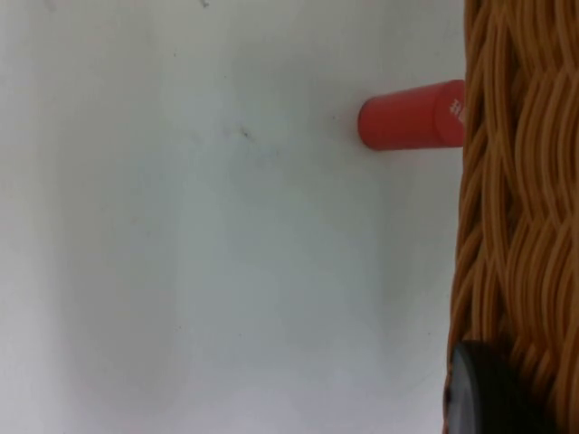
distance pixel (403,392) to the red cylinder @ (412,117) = 15.4 centimeters
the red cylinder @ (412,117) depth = 24.9 centimeters
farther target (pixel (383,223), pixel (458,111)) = Pixel (383,223)
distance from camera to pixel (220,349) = 26.1 centimeters
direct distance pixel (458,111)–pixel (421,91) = 2.3 centimeters
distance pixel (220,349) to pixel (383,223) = 10.8 centimeters
